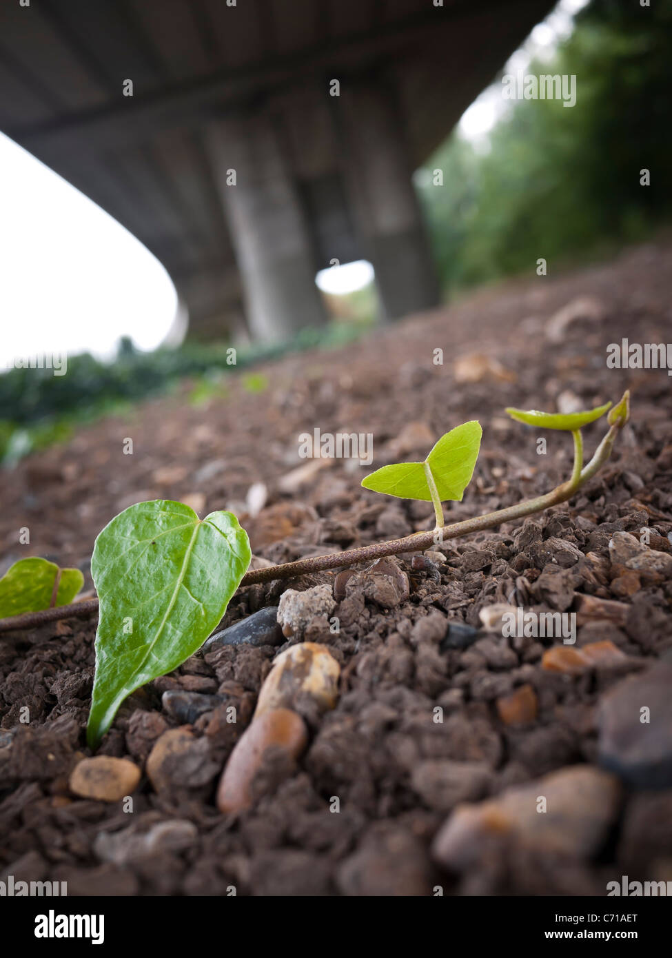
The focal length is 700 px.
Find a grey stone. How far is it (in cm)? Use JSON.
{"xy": [250, 631], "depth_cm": 17.3}
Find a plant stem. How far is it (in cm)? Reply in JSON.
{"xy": [434, 495], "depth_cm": 17.1}
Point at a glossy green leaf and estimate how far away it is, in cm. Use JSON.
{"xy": [157, 595], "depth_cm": 16.0}
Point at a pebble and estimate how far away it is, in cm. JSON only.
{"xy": [532, 827], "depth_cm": 10.8}
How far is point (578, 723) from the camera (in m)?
0.13
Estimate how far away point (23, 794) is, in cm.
14.5
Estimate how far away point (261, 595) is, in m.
0.19
